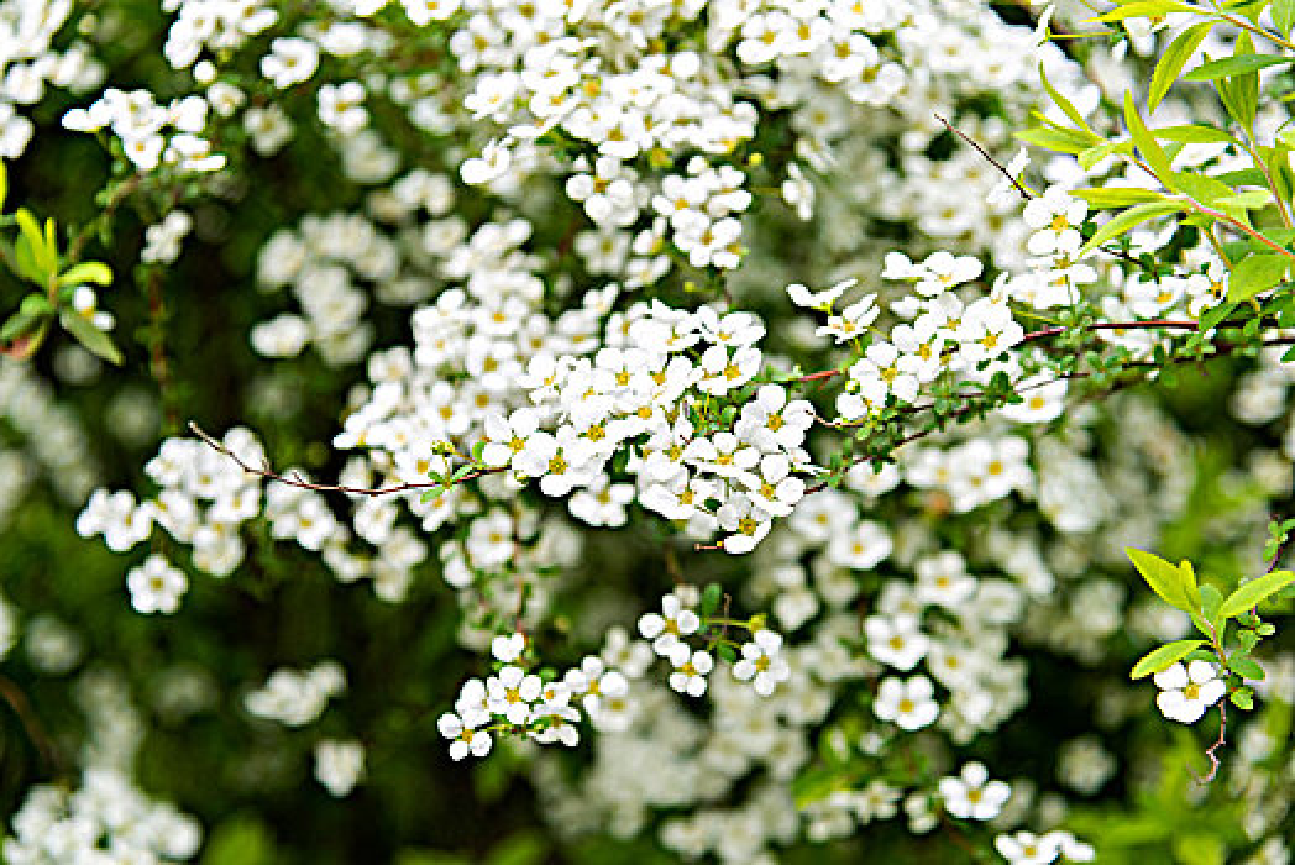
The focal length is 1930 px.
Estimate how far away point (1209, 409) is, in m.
0.416
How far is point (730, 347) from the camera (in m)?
0.276
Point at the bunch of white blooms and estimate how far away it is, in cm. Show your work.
Location: (297, 693)
Edges: (248, 710), (344, 678)
Size in pixels = sqrt((344 - 248)^2 + (710 - 678)^2) = 101 px
True size: about 1.9 cm
Distance from the camera = focal length * true size / size in pixels = 1930 * 1.9 / 101 = 36.3 cm
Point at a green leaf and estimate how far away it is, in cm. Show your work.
Location: (1128, 223)
Edges: (1078, 255), (1172, 201)
Size in pixels = sqrt((1172 - 1078)^2 + (255 - 201)^2) = 108 px
True size: about 1.4 cm
Distance from the camera = focal length * true size / size in pixels = 1930 * 1.4 / 108 = 25.0 cm
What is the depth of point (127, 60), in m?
0.374
